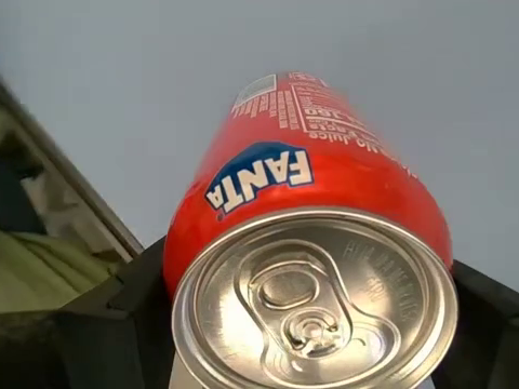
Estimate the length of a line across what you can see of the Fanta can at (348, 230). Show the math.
Physical span ≈ 5.9 cm
Edges: (169, 230), (448, 230)
Apparent span = 448 - 169 = 279 px
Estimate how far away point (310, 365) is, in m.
0.07
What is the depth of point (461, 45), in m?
0.20
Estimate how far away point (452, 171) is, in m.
0.22
